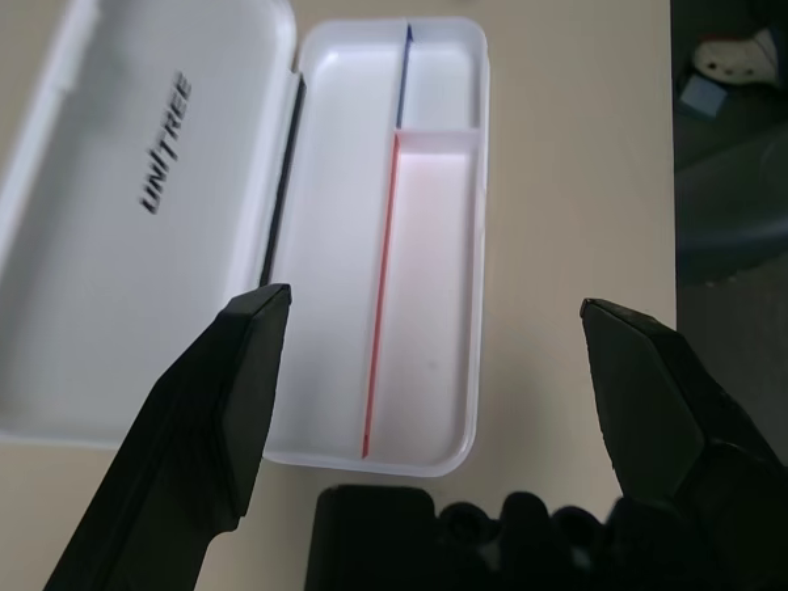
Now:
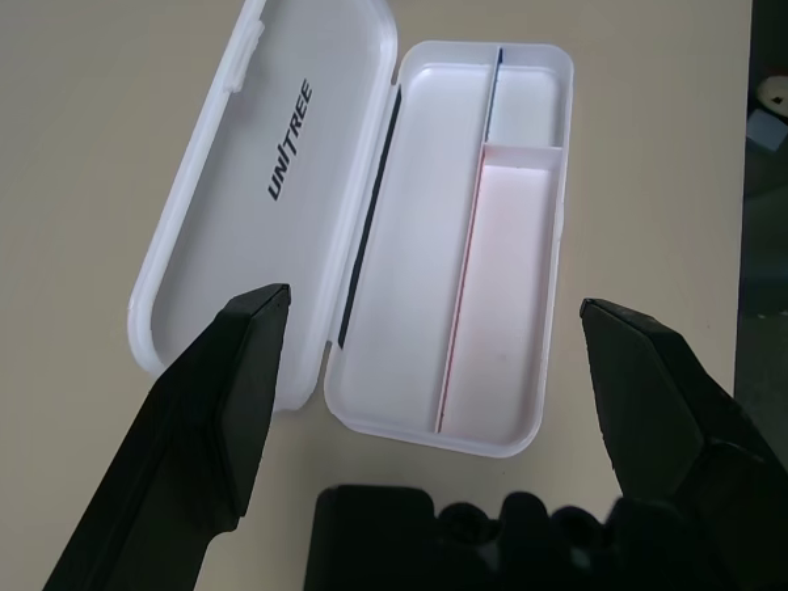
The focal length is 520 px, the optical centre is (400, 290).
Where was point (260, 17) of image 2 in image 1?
[97, 3]
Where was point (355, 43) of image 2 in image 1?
[243, 29]
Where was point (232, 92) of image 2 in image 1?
[65, 92]
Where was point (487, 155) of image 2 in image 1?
[401, 143]
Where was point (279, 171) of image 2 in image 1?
[155, 179]
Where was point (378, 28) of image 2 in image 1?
[271, 11]
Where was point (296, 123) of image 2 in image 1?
[173, 124]
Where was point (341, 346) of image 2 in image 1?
hidden
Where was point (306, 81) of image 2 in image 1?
[181, 75]
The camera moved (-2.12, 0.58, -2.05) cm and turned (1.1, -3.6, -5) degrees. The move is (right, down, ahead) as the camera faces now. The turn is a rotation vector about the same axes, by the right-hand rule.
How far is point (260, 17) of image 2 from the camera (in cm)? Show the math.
Same point in image 1: (97, 3)
Lens distortion: small
With the camera's turn undone = (97, 3) rotated by (-1.1, 3.6, 5) degrees = (166, 2)
Parallax in x = 166 - 260 = -94 px
Pixels from centre = 166 - 400 = -234 px
Depth = (focal length * move right - pixels from centre * move ahead) / parallax = (520 * (-2.12) - (-234) * (-2.05)) / (-94) = (-1102.4 - 479.7) / (-94) = -1582.1 / (-94) = 16.8 cm
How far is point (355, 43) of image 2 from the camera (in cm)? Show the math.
Same point in image 1: (243, 29)
Lens distortion: small
With the camera's turn undone = (243, 29) rotated by (-1.1, 3.6, 5) degrees = (301, 34)
Parallax in x = 301 - 355 = -54 px
Pixels from centre = 301 - 400 = -99 px
Depth = (focal length * move right - pixels from centre * move ahead) / parallax = (520 * (-2.12) - (-99) * (-2.05)) / (-54) = (-1102.4 - 202.95) / (-54) = -1305.35 / (-54) = 24.2 cm
